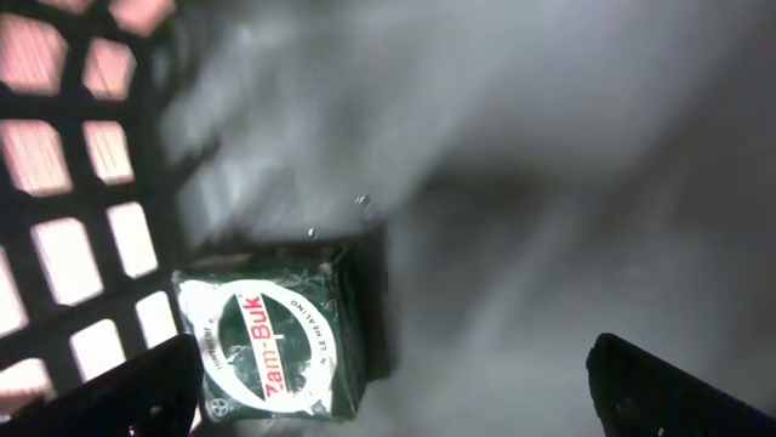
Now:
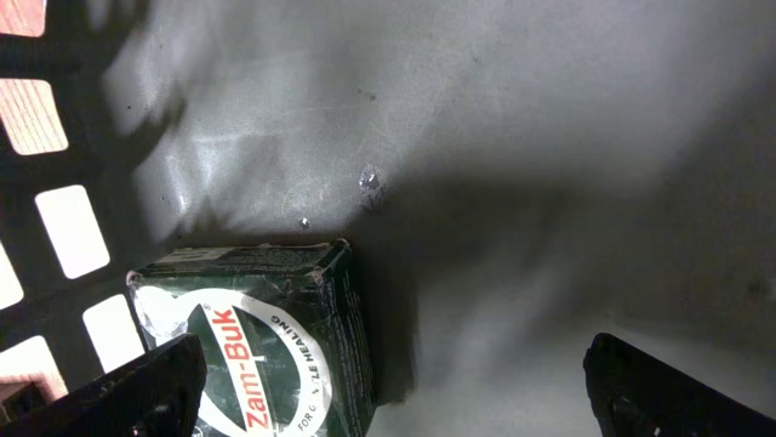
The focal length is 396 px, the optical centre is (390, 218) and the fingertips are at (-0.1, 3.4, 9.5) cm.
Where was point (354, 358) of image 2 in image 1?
[353, 337]
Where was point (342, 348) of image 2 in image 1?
[345, 326]
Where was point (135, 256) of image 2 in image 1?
[174, 262]
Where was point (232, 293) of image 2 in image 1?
[261, 282]
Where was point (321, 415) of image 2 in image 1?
[328, 381]
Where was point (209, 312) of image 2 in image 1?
[241, 300]
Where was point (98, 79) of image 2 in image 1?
[154, 125]
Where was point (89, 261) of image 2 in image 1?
[142, 264]
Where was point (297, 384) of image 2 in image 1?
[309, 356]
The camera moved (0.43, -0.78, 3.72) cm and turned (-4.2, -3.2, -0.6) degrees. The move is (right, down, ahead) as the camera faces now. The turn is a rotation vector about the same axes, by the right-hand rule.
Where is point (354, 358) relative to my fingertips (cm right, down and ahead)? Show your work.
In image 1: (353, 337)
Lens distortion: small
Corrected for the turn = (353, 337) rotated by (4.2, 3.2, 0.6) degrees = (375, 305)
Parallax in y = 305 - 358 = -53 px
Pixels from centre = 305 - 218 = 87 px
Depth = (focal length * move down - pixels from centre * move ahead) / parallax = (396 * (-0.78) - 87 * 3.72) / (-53) = (-308.88 - 323.64) / (-53) = -632.52 / (-53) = 11.9 cm
Right of the camera = (x - centre x) * depth / focal length = (354 - 390) * 11.9 / 396 = -1.1 cm
Down from the camera = (y - centre y) * depth / focal length = (358 - 218) * 11.9 / 396 = 4.2 cm
Offset = (right, down, depth) - fingertips = (-1.1, 4.2, 11.9) - (-0.1, 3.4, 9.5) = (-1.0, 0.8, 2.4) cm
If I closed now, would that point be between the fingertips? no
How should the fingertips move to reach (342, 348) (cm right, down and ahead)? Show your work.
In image 1: (345, 326)
Lens distortion: small
Corrected for the turn = (345, 326) rotated by (4.2, 3.2, 0.6) degrees = (367, 295)
Parallax in y = 295 - 348 = -53 px
Pixels from centre = 295 - 218 = 77 px
Depth = (focal length * move down - pixels from centre * move ahead) / parallax = (396 * (-0.78) - 77 * 3.72) / (-53) = (-308.88 - 286.44) / (-53) = -595.32 / (-53) = 11.2 cm
Right of the camera = (x - centre x) * depth / focal length = (342 - 390) * 11.2 / 396 = -1.4 cm
Down from the camera = (y - centre y) * depth / focal length = (348 - 218) * 11.2 / 396 = 3.7 cm
Offset = (right, down, depth) - fingertips = (-1.4, 3.7, 11.2) - (-0.1, 3.4, 9.5) = (-1.3, 0.3, 1.7) cm
If I closed now, would that point be between the fingertips? maybe
